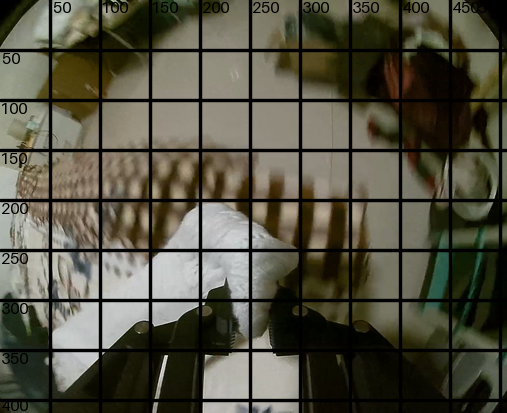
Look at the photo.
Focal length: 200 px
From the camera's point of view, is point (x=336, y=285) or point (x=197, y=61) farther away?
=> point (x=197, y=61)
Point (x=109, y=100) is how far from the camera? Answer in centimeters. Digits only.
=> 95.0
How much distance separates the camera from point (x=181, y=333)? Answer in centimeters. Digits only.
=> 5.8
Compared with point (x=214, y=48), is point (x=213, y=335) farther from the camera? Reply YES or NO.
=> NO
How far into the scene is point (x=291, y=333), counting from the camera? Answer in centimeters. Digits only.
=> 6.4
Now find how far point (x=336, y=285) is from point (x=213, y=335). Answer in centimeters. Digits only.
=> 7.1
